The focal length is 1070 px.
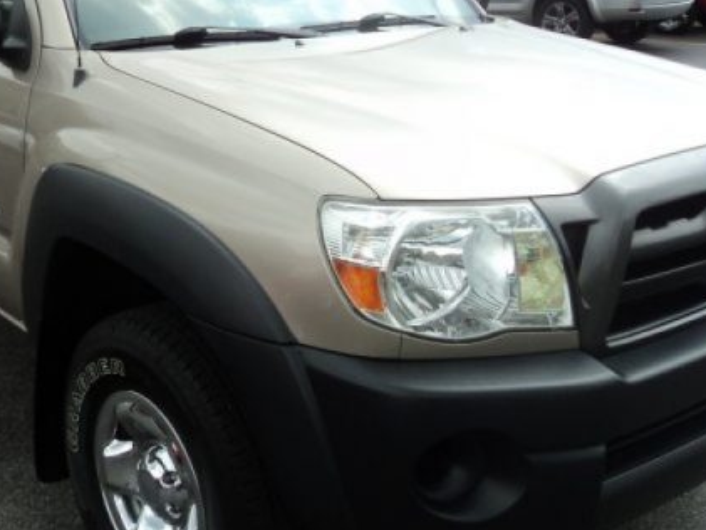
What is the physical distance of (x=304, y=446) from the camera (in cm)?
204

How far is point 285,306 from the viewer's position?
6.66 feet

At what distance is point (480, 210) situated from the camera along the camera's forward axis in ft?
6.68

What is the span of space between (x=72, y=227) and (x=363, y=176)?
0.78m

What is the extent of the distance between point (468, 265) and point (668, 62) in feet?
5.01

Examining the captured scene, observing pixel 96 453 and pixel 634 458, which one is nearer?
pixel 634 458

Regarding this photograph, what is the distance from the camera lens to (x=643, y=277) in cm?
221

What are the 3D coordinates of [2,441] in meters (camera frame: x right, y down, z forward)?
(-1.15, 0.58, 3.45)

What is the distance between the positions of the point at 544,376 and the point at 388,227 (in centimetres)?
39

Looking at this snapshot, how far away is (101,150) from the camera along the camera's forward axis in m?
2.44

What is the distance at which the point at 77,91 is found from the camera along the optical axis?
8.47 ft

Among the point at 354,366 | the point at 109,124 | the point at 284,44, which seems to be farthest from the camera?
the point at 284,44

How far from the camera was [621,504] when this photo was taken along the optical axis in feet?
7.03

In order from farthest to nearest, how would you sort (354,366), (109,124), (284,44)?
1. (284,44)
2. (109,124)
3. (354,366)

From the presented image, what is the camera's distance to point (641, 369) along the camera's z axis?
2140 mm

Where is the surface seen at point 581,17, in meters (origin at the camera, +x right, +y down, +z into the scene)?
(2.87, -3.14, 13.78)

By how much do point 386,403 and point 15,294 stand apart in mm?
1341

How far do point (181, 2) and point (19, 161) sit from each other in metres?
0.64

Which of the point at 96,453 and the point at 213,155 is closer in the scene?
the point at 213,155

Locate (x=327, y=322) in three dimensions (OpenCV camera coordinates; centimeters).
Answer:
(-5, 11, 200)

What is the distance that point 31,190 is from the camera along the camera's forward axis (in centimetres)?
268

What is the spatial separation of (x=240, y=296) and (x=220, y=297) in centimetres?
5

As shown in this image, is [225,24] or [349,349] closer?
[349,349]
